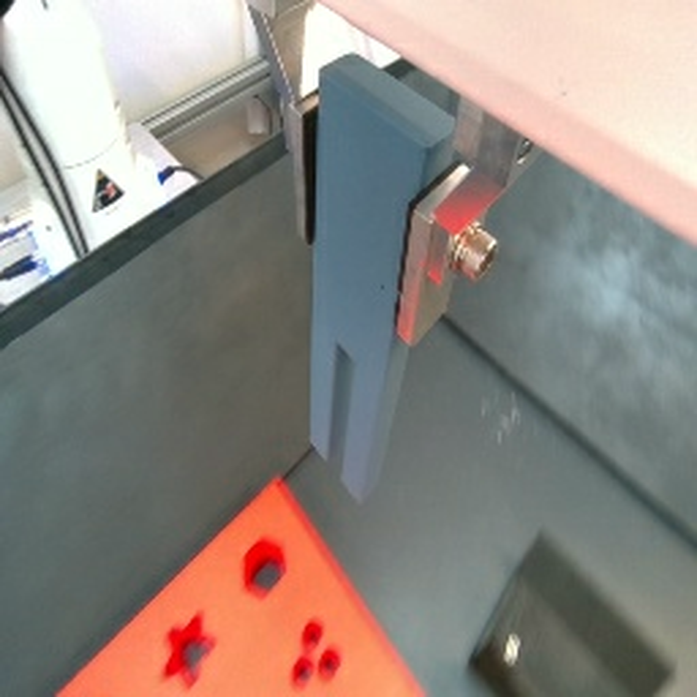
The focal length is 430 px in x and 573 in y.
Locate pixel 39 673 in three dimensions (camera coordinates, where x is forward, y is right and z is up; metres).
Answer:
(0.325, -0.231, -0.186)

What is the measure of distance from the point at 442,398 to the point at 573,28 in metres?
0.437

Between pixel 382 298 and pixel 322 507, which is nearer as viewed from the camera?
pixel 382 298

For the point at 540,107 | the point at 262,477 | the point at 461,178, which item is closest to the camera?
the point at 540,107

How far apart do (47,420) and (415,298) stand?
0.318 m

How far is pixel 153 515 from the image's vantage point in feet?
1.202

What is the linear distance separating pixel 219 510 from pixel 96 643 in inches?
4.79

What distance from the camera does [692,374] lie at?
417mm

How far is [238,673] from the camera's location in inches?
12.36

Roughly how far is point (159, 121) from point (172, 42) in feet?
0.532

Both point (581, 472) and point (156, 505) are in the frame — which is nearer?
point (156, 505)

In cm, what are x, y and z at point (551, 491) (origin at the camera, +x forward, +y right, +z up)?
(44.0, 21.9, -10.9)

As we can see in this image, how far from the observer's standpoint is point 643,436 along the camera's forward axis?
0.432 m

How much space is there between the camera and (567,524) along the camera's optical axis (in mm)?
425

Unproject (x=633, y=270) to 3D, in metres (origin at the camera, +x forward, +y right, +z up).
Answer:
(0.443, 0.307, 0.064)

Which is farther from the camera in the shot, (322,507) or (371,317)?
(322,507)

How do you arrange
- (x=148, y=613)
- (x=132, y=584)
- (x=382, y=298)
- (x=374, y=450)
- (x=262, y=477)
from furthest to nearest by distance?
1. (x=262, y=477)
2. (x=132, y=584)
3. (x=148, y=613)
4. (x=374, y=450)
5. (x=382, y=298)

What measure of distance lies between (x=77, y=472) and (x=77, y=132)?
259 millimetres

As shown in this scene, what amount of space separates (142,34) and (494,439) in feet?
2.634

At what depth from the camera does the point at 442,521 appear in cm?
42.3

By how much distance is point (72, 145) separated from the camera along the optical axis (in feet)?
1.392

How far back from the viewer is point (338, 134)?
126 mm

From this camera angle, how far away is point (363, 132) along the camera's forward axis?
0.396ft
